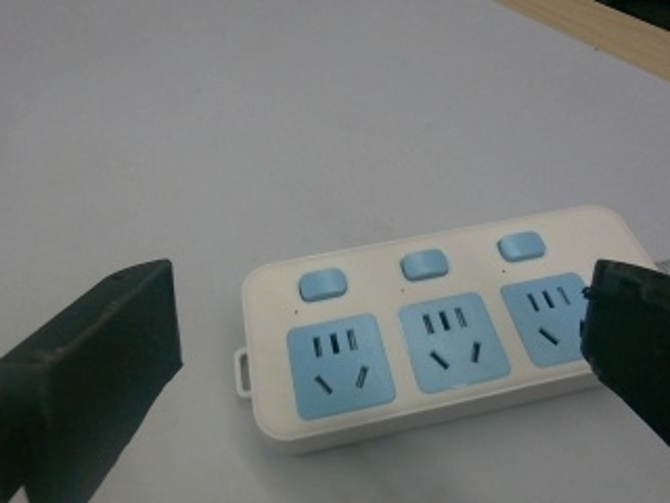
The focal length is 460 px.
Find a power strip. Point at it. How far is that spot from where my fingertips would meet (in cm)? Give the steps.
Where the fingertips would meet: at (376, 277), depth: about 11.2 cm
Power strip: at (413, 332), depth: about 16.9 cm
Forward = object depth - fingertip depth = 16.9 - 11.2 = 5.7 cm
Right of the fingertips: about 1.8 cm
Down from the fingertips: about 2.4 cm
Distance = sqrt(forward^2 + right^2 + down^2) = sqrt(5.7^2 + 1.8^2 + 2.4^2) = 6.4 cm
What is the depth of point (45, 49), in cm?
33.5
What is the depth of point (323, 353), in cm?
16.5
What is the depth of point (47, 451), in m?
0.061
